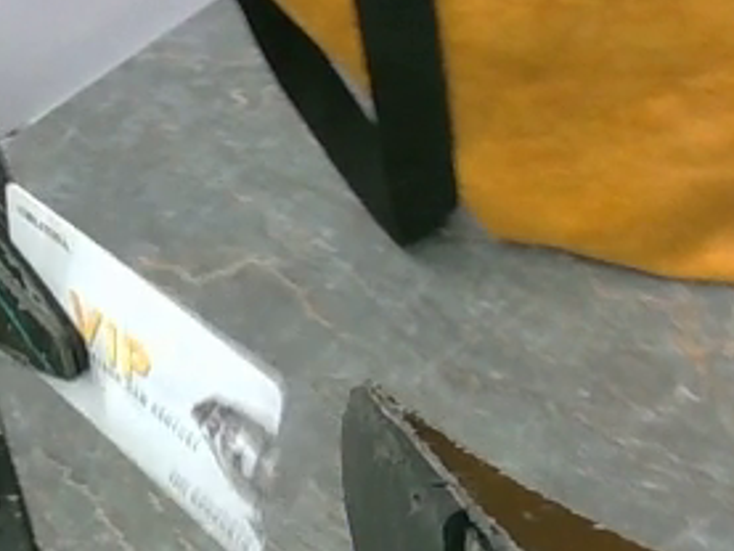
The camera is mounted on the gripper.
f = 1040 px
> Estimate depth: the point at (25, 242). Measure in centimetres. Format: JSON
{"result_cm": 22.7}
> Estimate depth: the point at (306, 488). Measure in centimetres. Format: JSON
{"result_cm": 47.2}
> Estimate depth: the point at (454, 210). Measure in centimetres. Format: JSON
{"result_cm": 51.3}
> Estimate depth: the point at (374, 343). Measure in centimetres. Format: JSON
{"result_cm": 51.5}
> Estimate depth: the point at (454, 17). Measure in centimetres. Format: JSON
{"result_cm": 42.3}
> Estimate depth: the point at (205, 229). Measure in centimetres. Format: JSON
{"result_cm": 61.4}
